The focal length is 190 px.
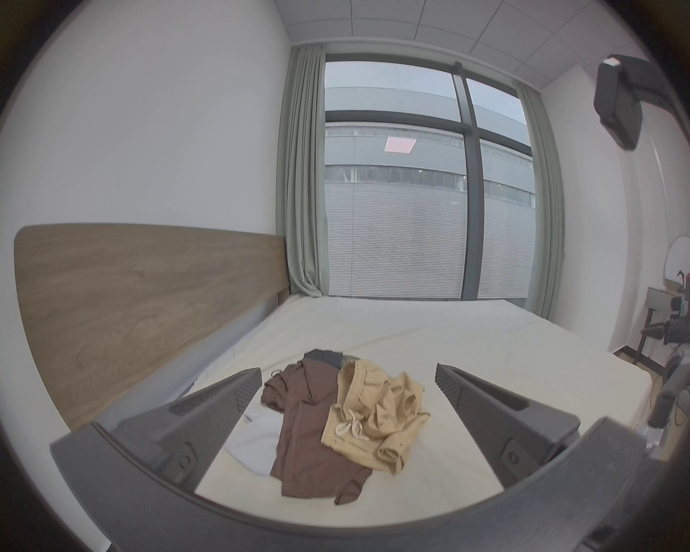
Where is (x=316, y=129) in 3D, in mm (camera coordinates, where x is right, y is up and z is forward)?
(-219, 1151, 1214)

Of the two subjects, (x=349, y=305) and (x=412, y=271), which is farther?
(x=412, y=271)

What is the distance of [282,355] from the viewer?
2.164 ft

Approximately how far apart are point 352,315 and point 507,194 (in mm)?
1836

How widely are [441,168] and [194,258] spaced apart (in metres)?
1.885

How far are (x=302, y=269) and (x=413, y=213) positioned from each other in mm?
1029

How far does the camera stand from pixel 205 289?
581mm

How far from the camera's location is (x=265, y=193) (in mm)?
1135

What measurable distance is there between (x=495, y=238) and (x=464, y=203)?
1.436ft

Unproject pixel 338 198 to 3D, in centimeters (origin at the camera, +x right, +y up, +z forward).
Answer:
(-4.8, 64.8, 147.9)

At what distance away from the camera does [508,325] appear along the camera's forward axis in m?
0.894

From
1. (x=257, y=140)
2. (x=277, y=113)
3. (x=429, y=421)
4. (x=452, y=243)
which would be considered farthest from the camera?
(x=452, y=243)

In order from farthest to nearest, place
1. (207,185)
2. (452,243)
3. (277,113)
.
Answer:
(452,243), (277,113), (207,185)

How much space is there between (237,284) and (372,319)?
0.746 m

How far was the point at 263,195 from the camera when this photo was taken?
1116 millimetres

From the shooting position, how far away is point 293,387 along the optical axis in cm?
43.5

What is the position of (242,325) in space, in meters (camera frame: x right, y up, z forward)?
(-0.519, -0.246, 0.861)

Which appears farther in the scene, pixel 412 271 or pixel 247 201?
pixel 412 271

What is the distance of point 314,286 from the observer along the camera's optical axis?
4.781ft

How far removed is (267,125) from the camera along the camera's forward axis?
1037mm

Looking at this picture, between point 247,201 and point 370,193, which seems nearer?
point 247,201

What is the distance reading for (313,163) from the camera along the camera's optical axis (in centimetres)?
127.2

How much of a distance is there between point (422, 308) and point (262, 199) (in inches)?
51.99
